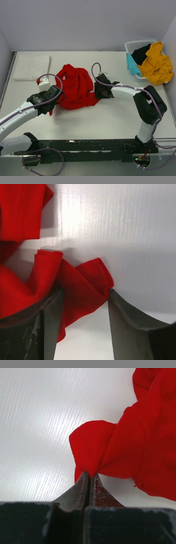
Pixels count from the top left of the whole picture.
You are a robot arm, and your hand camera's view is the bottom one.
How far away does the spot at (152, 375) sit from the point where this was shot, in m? The depth is 0.223 metres.
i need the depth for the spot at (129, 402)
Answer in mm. Depth: 249 millimetres.
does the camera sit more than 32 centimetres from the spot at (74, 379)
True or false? False.
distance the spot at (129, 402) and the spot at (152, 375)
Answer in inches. Just about 2.0 inches.
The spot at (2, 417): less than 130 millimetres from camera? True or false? False.
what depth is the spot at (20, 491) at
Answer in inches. 10.6 inches or so.
